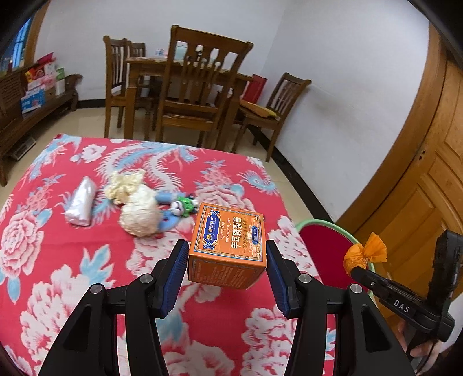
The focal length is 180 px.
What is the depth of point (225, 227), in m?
0.11
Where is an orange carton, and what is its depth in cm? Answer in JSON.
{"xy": [227, 255], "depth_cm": 10.0}
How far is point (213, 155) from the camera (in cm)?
42.5
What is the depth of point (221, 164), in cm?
40.4
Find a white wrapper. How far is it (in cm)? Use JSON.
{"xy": [77, 214], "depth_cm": 17.3}
